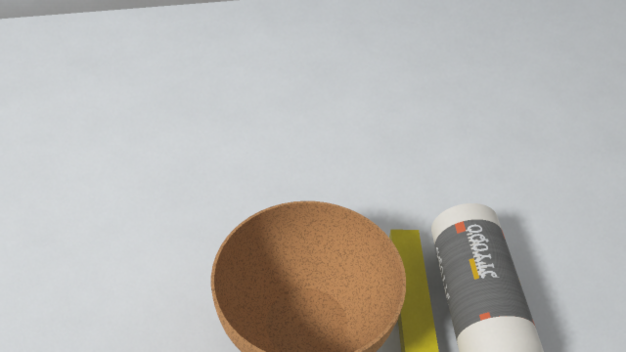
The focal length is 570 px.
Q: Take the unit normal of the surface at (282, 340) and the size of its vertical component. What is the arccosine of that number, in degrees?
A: 0
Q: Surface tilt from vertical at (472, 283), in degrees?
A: 57
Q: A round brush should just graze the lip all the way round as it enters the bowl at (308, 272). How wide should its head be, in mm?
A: 113
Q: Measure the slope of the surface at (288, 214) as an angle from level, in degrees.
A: 85
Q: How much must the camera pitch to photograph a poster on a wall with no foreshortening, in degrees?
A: 45
